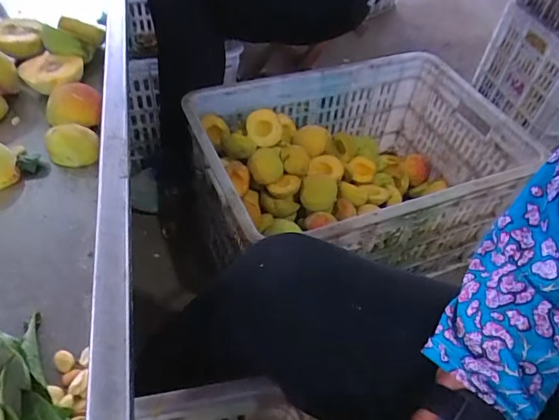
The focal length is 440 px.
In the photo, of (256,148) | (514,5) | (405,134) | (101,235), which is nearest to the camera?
(101,235)

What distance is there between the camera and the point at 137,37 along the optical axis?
1050mm

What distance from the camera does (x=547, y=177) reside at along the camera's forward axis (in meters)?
0.332

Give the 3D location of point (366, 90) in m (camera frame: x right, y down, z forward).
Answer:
(0.191, -0.263, 0.959)

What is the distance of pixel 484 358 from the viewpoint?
0.315m

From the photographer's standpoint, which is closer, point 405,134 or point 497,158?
point 497,158

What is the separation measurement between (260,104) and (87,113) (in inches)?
17.43

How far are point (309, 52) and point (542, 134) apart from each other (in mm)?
658

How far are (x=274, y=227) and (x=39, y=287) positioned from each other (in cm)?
45.7

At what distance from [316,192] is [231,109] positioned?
22.4 centimetres

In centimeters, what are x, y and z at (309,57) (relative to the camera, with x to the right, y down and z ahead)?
(8.2, -42.3, 120.9)

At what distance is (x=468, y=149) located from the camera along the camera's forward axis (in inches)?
35.65

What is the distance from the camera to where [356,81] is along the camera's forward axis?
0.920 m

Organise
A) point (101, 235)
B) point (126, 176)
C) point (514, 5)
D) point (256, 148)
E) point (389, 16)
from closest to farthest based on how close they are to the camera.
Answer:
point (101, 235)
point (126, 176)
point (256, 148)
point (514, 5)
point (389, 16)

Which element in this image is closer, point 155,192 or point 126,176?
point 126,176

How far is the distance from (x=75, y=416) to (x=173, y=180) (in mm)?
642

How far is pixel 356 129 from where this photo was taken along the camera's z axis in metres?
1.027

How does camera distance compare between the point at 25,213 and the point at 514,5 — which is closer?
the point at 25,213

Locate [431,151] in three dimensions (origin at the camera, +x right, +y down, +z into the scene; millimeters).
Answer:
(352, -136, 1011)

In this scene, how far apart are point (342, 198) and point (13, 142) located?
52.3cm

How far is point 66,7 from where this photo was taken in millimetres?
674

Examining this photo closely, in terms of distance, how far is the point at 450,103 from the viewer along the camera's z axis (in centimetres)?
92.8

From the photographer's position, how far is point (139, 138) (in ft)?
3.027
